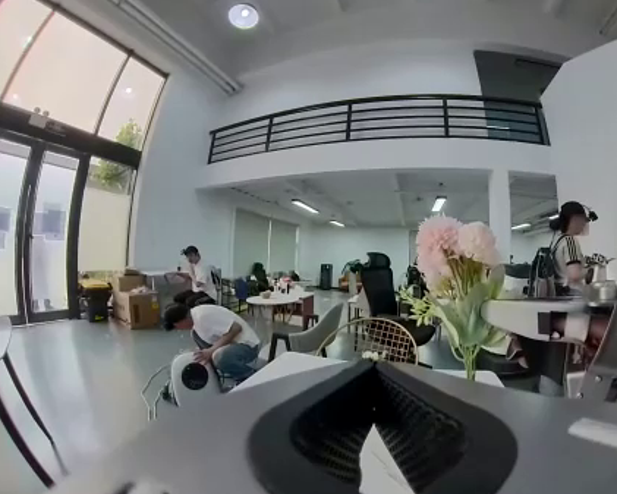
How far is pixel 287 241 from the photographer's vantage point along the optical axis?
7.619 metres

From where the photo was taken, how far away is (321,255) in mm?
7136

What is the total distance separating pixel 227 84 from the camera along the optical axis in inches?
175.20

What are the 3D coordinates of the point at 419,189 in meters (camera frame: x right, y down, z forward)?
(2.185, -1.188, 3.982)

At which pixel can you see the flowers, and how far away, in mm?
(456, 263), 211 mm

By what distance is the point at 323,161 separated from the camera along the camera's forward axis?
331.5cm

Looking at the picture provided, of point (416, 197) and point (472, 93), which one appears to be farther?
point (416, 197)

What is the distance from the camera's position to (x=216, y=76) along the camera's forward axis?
4.186 meters

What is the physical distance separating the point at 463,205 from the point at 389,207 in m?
1.889

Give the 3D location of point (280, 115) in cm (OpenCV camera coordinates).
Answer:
(-60.5, -242.6, 388.1)

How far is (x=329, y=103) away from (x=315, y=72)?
935 mm

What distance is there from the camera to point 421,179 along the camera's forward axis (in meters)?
3.518

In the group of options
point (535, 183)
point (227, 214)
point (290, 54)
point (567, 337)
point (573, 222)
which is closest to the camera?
point (567, 337)

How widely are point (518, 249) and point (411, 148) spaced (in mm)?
4963

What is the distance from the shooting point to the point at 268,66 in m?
4.119

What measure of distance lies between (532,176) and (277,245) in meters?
6.670

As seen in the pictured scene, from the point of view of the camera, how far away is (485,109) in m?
2.333
